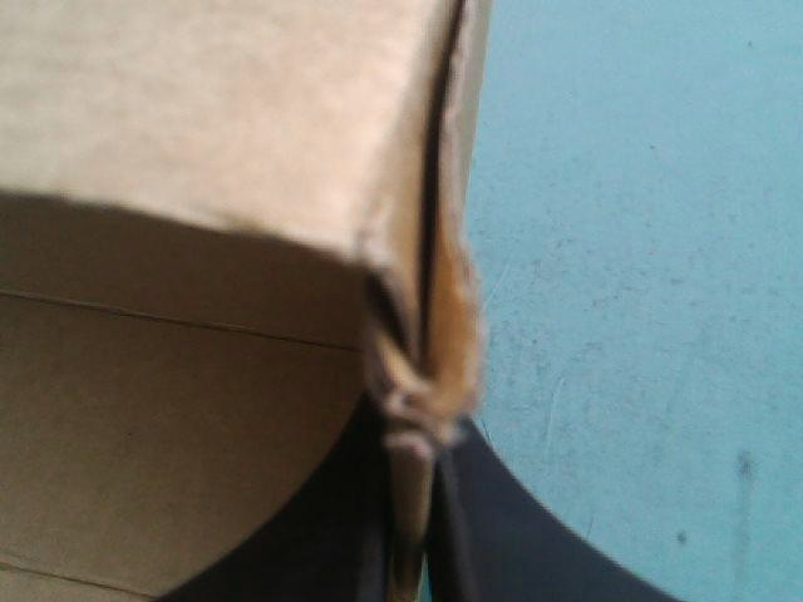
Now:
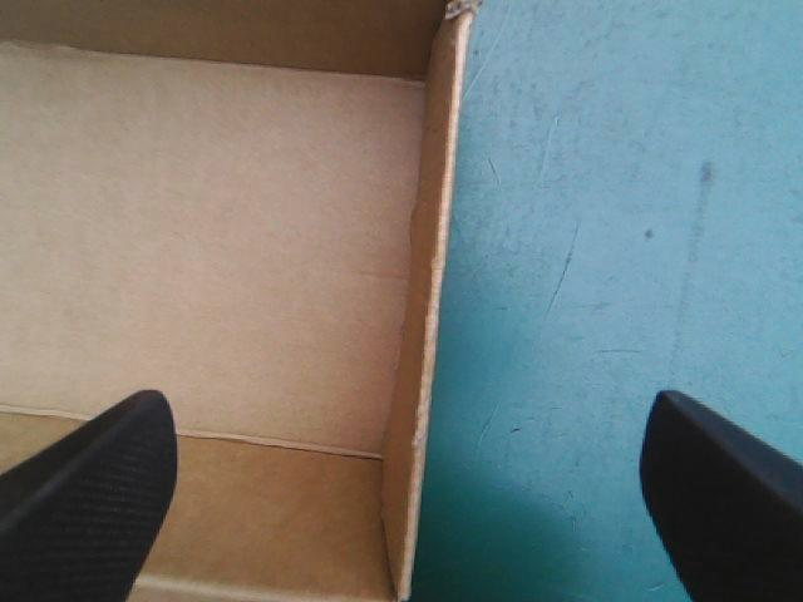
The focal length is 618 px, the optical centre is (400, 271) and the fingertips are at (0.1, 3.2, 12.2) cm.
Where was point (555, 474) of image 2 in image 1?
out of view
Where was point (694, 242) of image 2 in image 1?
[740, 554]
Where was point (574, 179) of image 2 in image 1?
[585, 456]
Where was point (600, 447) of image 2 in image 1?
out of view
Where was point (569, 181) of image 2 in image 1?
[579, 457]
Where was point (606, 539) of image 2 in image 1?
out of view
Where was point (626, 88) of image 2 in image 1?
[641, 355]
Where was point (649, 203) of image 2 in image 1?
[678, 496]
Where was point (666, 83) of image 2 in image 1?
[686, 354]
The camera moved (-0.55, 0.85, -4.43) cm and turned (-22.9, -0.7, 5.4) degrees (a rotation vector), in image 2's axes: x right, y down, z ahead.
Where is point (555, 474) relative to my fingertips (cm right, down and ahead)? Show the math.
Same point in image 1: out of view, so can't triangulate
Depth by eye ≈ 28.3 cm
Right of the camera = (x - centre x) · depth / focal length = (555 - 400) · 28.3 / 618 = 7.1 cm
Down from the camera = (y - centre y) · depth / focal length = (474 - 271) · 28.3 / 618 = 9.3 cm
Offset = (right, down, depth) - fingertips = (7.1, 9.3, 28.3) - (0.1, 3.2, 12.2) = (7.0, 6.1, 16.1) cm
Would the fingertips close on that exact spot? no
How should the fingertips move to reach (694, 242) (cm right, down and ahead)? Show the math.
Same point in image 1: (740, 554)
Lens distortion: small
Without the rotation = (740, 554) rotated by (22.9, 0.7, -5.4) degrees = (734, 261)
Shift in x = 734 - 694 = 40 px
Pixels from centre = 734 - 400 = 334 px
Depth = (focal length · move right - pixels from centre · move ahead) / shift = (618 · (-0.55) - 334 · (-4.43)) / 40 = (-339.9 - (-1479.62)) / 40 = 1139.72 / 40 = 28.5 cm
Right of the camera ≈ 13.4 cm
Down from the camera ≈ -1.3 cm
Offset = (right, down, depth) - fingertips = (13.4, -1.3, 28.5) - (0.1, 3.2, 12.2) = (13.3, -4.5, 16.3) cm
Would the fingertips close on that exact spot? no
